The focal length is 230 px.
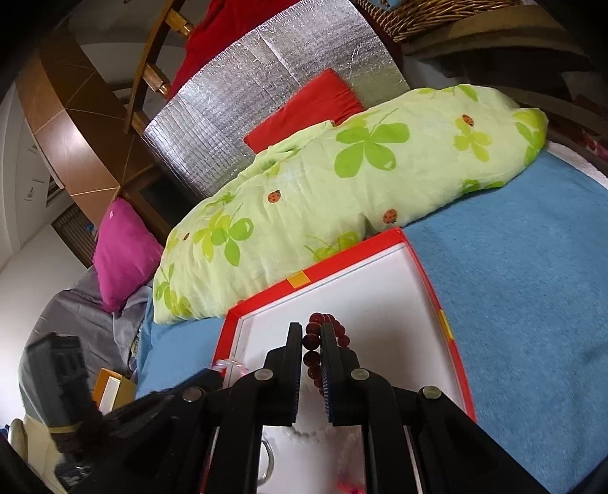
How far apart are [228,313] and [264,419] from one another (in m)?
0.289

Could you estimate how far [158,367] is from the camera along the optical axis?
433 mm

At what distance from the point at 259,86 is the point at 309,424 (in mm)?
921

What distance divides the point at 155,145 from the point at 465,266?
1.139m

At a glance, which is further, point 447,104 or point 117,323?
point 117,323

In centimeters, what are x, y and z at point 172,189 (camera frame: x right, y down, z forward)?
(-62.3, -36.0, 90.0)

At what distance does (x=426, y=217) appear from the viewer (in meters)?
0.261

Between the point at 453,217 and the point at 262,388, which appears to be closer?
the point at 262,388

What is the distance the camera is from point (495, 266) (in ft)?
0.550

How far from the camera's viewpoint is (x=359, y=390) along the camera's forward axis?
0.226ft

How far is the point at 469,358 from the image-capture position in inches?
5.44

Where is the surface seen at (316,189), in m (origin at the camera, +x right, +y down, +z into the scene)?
(0.010, -0.092, 0.264)

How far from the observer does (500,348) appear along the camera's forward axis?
12.6 cm

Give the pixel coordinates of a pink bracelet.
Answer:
(348, 485)

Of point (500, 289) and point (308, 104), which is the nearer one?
point (500, 289)

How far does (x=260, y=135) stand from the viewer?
2.374ft

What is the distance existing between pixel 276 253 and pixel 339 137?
174 mm

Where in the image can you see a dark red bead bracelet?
[312,359]

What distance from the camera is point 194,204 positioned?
97.1 cm
